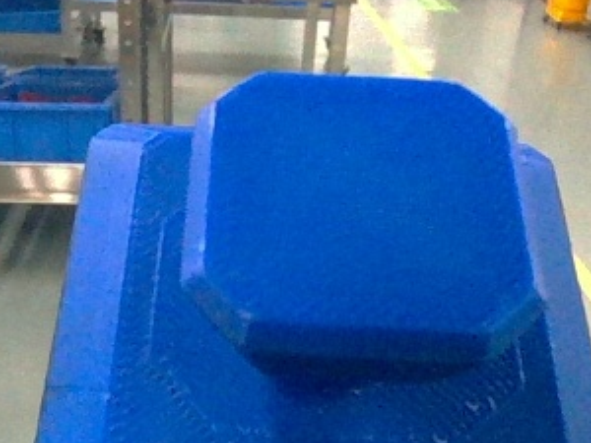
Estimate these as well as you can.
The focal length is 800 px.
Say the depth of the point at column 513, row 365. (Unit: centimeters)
I'd estimate 6.9 cm.

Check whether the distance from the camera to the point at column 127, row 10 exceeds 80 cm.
Yes

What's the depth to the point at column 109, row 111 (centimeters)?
It's 196.1 cm away.

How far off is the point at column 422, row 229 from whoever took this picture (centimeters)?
Its depth is about 6.3 cm.

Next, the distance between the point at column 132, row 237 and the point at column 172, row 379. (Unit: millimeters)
I'd say 16 mm.

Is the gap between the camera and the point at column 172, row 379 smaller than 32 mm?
No

